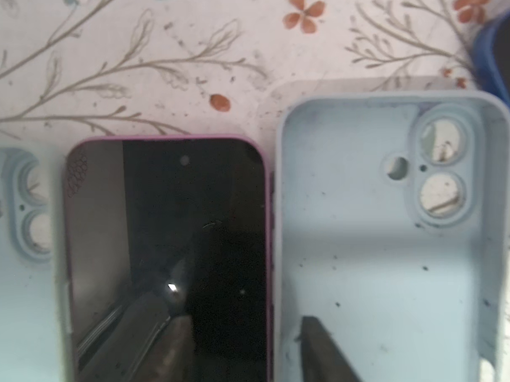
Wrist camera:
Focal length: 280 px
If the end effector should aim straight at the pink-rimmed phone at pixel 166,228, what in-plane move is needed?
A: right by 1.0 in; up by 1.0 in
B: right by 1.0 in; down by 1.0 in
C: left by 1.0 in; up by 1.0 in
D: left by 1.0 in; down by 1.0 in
C: left by 1.0 in; up by 1.0 in
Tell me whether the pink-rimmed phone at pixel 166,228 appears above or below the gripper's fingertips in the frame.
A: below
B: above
B: above
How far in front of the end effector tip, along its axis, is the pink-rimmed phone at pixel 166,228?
0.8 in
